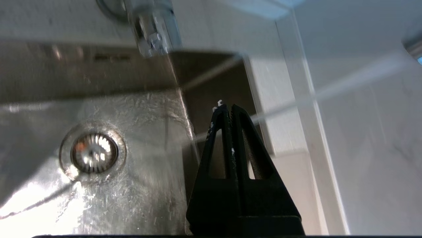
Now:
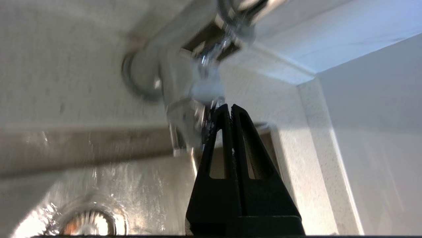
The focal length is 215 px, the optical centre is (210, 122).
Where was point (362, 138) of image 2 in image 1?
[330, 64]
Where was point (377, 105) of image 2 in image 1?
[344, 30]
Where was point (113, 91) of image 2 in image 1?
[89, 12]
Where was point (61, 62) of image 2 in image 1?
out of view
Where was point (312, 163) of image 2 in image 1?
[288, 92]
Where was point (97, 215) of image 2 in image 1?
[100, 137]
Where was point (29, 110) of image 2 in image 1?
[23, 20]
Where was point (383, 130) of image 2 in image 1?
[348, 53]
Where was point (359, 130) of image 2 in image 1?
[328, 56]
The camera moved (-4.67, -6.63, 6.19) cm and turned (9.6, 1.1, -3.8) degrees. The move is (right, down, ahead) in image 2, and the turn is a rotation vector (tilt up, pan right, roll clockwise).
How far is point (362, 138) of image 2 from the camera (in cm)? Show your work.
Match in image 1: (330, 64)
Lens distortion: small
Without the rotation = (330, 64) rotated by (-9.6, -1.1, 3.8) degrees = (324, 109)
Disparity in x = 324 − 362 = -38 px
Pixels from centre = 324 − 210 = 114 px
Depth = (focal length × move right − pixels from centre × move ahead) ÷ disparity = (215 × (-4.67) − 114 × 6.19) ÷ (-38) = (-1004.05 − 705.66) ÷ (-38) = -1709.71 ÷ (-38) = 45.0 cm
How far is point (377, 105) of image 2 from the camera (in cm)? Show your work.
Match in image 1: (344, 30)
Lens distortion: small
Without the rotation = (344, 30) rotated by (-9.6, -1.1, 3.8) degrees = (336, 79)
Disparity in x = 336 − 377 = -41 px
Pixels from centre = 336 − 210 = 126 px
Depth = (focal length × move right − pixels from centre × move ahead) ÷ disparity = (215 × (-4.67) − 126 × 6.19) ÷ (-41) = (-1004.05 − 779.94) ÷ (-41) = -1783.99 ÷ (-41) = 43.5 cm
